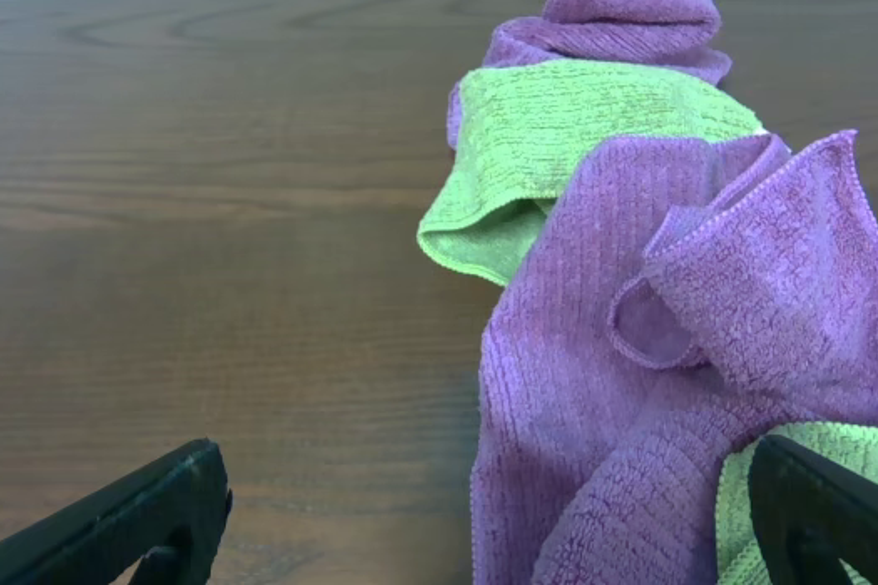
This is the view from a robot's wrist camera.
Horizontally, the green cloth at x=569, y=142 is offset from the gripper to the right.
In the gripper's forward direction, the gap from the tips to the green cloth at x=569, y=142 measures 7.1 inches.
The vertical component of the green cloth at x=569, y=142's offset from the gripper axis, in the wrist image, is 1.0 inches up.
